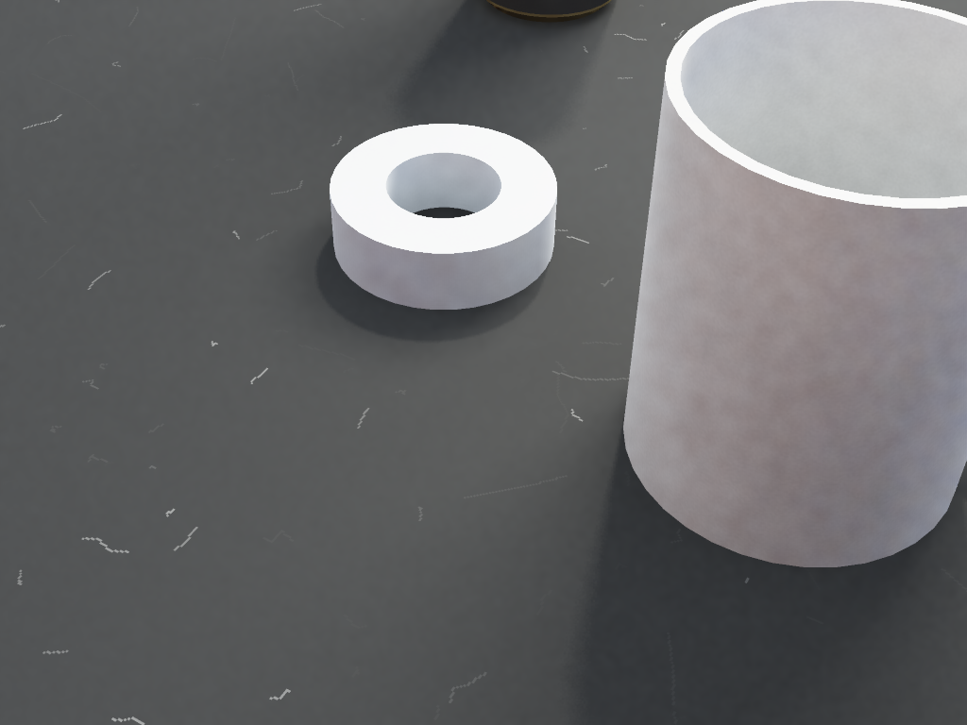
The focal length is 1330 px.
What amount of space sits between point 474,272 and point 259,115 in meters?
0.119

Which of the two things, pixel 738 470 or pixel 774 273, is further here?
pixel 738 470

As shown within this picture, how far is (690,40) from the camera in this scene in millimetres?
271

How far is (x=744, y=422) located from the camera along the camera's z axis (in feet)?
0.891

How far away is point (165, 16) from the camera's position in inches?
18.78

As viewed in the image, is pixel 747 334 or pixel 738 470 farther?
pixel 738 470

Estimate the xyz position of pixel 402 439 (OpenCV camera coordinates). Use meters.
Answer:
(-0.019, 0.019, 0.321)

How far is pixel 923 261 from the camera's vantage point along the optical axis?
0.775ft

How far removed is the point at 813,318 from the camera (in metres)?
0.248

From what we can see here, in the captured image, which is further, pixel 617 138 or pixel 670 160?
pixel 617 138

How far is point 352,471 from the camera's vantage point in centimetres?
31.2

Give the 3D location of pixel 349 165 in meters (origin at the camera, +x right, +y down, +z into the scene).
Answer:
(-0.038, -0.055, 0.374)

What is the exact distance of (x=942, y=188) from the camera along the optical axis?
0.301m

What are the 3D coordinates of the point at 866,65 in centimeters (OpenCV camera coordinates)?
(8.5, -6.6, 29.4)

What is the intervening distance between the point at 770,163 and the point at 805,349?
2.91 inches

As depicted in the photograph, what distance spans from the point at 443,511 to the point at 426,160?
120 millimetres

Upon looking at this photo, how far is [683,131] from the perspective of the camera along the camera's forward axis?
0.250 meters

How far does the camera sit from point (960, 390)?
0.870 ft

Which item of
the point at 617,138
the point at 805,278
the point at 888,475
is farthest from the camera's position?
the point at 617,138

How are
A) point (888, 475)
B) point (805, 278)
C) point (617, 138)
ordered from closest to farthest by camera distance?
point (805, 278)
point (888, 475)
point (617, 138)

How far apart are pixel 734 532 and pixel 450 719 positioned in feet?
0.249

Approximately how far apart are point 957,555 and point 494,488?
0.105m

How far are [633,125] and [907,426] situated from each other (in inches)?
7.42
